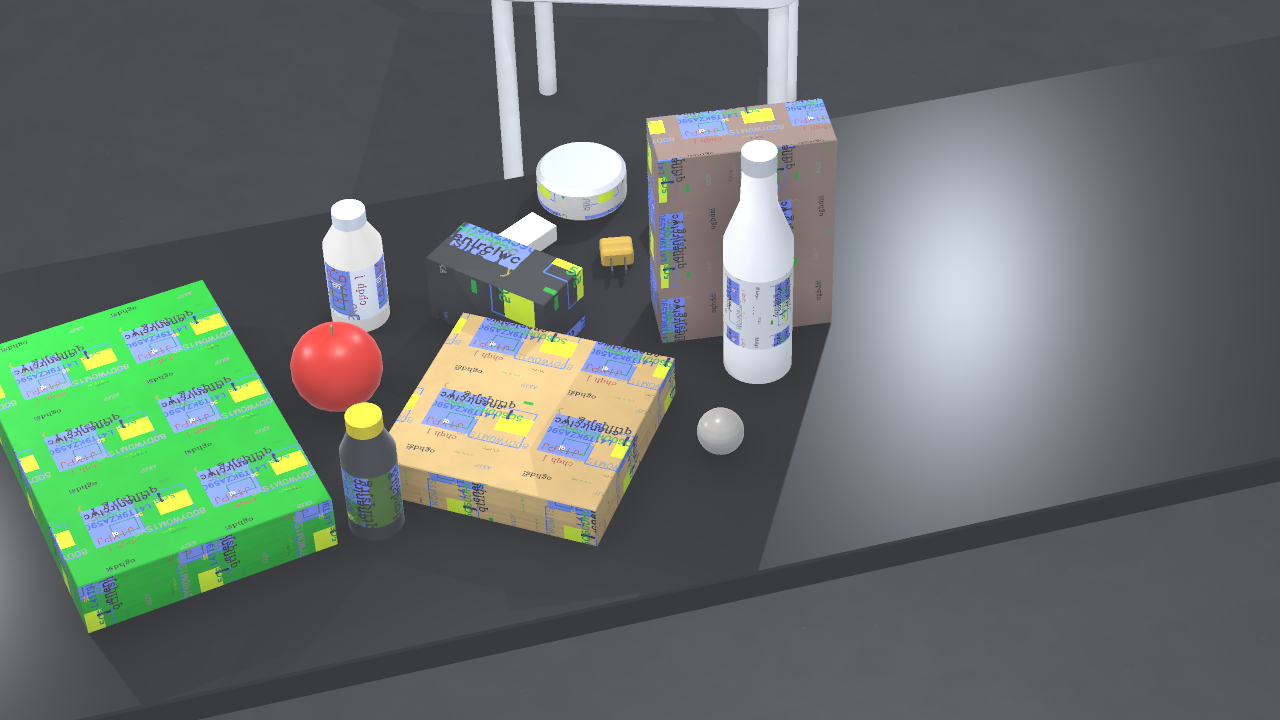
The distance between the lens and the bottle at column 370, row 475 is two hundred eight centimetres.
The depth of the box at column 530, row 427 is two hundred seventeen centimetres.
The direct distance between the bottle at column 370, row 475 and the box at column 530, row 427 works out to sixteen centimetres.
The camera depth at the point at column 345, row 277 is two hundred twenty-nine centimetres.
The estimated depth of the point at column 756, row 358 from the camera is two hundred twenty-five centimetres.
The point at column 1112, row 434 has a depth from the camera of two hundred twenty-one centimetres.
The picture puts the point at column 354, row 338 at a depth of two hundred twenty-two centimetres.
